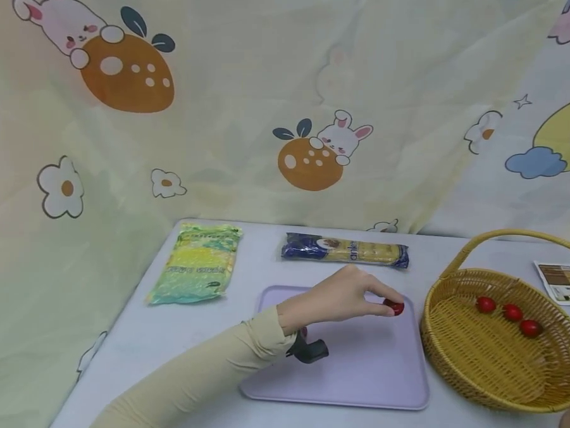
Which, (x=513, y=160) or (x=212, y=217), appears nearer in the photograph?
(x=513, y=160)

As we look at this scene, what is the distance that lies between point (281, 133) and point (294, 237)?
0.846 ft

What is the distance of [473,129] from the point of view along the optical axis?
499 mm

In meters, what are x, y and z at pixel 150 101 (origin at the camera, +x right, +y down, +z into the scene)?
(-0.223, -0.209, 0.528)

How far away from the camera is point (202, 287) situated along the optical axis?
0.592m

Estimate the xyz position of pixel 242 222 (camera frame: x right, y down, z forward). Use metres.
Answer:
(-0.104, 0.023, 0.750)

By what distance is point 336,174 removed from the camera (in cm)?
57.8

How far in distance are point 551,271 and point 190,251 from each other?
79.7 centimetres

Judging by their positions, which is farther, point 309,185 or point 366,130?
point 309,185

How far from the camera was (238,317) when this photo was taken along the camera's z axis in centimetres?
57.3

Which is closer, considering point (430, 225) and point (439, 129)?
point (439, 129)

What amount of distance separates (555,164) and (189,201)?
779 millimetres

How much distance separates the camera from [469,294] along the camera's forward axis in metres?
0.563

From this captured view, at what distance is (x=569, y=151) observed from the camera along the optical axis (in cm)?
48.5

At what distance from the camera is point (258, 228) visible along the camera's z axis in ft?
2.400

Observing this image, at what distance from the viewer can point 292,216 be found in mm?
721

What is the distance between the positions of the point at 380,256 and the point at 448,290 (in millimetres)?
155

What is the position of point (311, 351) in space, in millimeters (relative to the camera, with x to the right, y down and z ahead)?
(37, 206, 397)

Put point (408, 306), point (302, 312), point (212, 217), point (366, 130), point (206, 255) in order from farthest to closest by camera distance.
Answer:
point (212, 217) > point (206, 255) > point (408, 306) > point (366, 130) > point (302, 312)

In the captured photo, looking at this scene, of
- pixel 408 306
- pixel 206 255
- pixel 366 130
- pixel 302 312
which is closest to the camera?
pixel 302 312

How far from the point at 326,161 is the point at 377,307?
30.3 cm

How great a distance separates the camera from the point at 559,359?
0.444 meters

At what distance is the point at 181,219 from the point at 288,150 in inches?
14.33
